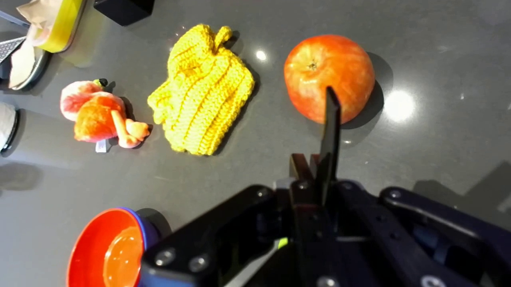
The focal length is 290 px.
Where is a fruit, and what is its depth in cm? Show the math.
Location: (327, 62)
Edges: (284, 79), (374, 79)
Apparent size = 374 - 284 = 90 px
Physical size ≈ 8.7 cm
Depth = focal length × physical size / apparent size = 290 × 8.7 / 90 = 28.0 cm
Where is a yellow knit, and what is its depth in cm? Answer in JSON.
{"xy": [196, 103], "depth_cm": 39.7}
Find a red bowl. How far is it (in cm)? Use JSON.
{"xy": [107, 251], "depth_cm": 44.9}
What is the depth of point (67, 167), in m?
0.63
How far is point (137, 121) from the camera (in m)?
0.54
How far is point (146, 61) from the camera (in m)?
0.57
